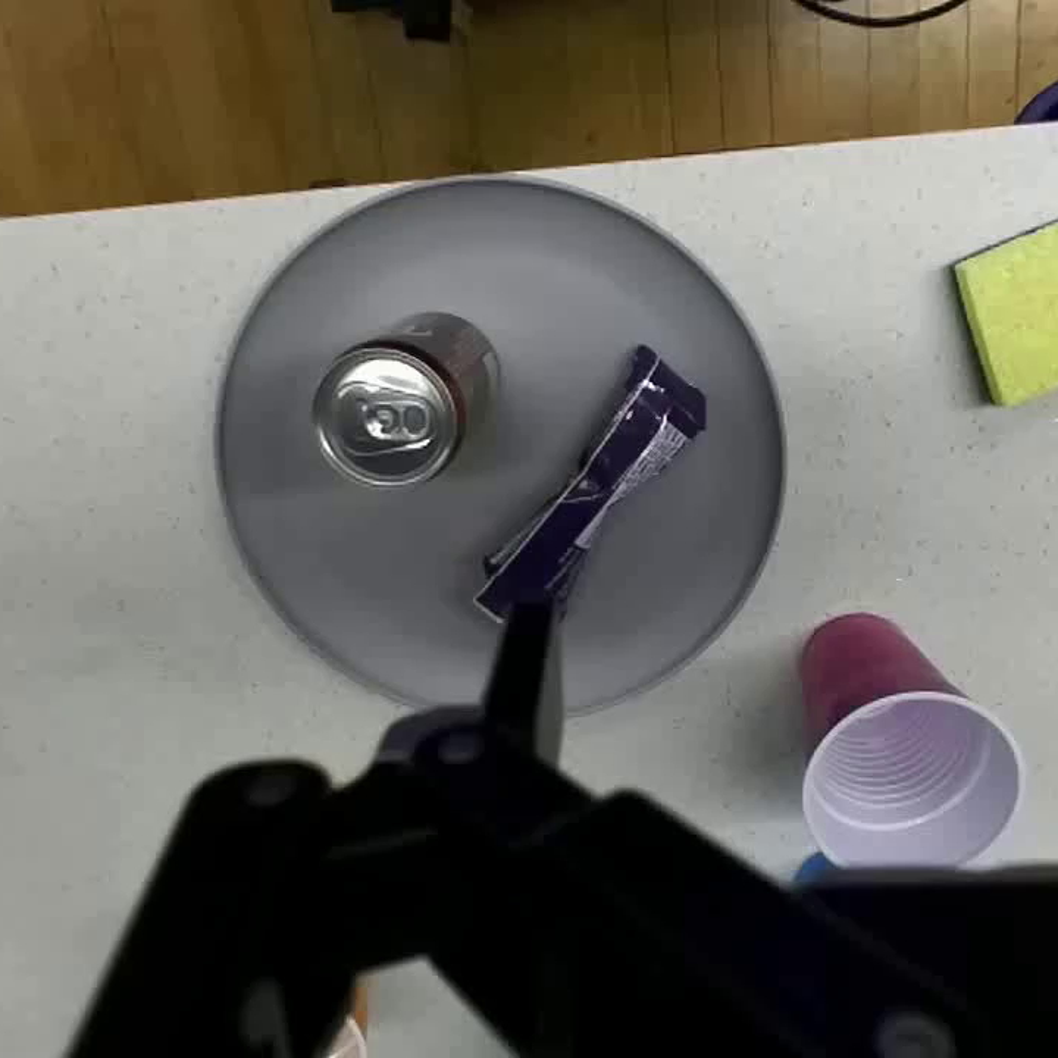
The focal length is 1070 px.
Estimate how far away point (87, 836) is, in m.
0.581
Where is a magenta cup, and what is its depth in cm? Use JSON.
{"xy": [914, 766], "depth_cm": 50.3}
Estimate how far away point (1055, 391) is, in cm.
50.8
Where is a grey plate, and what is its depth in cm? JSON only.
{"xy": [516, 254], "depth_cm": 48.1}
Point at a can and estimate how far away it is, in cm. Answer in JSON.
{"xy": [412, 384], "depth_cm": 39.4}
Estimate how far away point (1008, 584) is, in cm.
54.0
